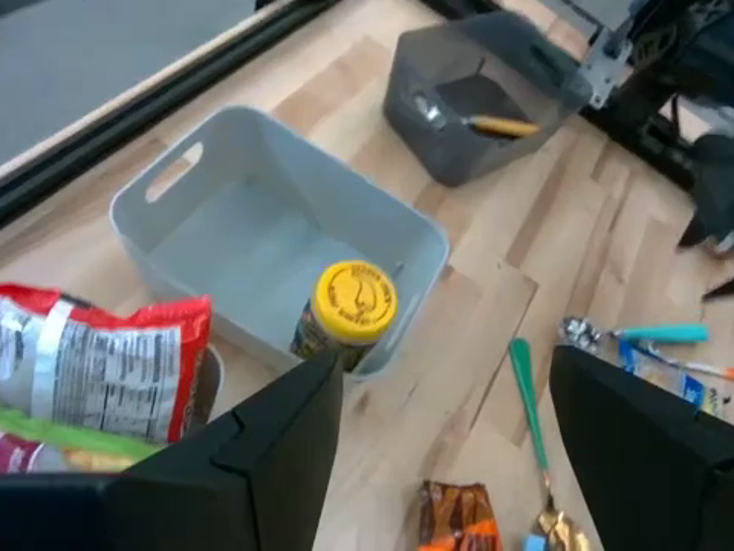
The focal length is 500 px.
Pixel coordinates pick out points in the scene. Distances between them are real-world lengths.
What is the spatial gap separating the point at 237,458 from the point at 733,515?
58 millimetres

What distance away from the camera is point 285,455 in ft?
0.23

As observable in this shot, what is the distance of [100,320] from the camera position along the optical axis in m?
0.26

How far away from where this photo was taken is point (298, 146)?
37.0 centimetres

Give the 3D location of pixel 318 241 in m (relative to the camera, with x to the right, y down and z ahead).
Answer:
(-0.040, -0.029, 0.423)

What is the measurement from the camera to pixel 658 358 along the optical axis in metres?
0.42

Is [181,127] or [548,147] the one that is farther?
[548,147]

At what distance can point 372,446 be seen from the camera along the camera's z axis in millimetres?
360

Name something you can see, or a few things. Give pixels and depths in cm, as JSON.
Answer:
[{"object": "yellow-lidded jar", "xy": [355, 299], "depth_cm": 28.5}, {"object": "white bin", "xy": [271, 230], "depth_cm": 41.5}]

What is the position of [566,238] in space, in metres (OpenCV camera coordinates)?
(0.213, -0.040, 0.513)

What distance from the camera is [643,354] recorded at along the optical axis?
0.42 m

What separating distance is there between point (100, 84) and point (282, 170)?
139.1 cm

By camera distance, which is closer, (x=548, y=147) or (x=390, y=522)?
(x=390, y=522)

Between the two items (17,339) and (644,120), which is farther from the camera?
(644,120)

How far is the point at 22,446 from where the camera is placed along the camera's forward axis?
22.5 cm

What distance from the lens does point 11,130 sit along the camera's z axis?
1362 millimetres

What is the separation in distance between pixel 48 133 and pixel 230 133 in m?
1.28

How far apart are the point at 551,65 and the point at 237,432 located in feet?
1.94
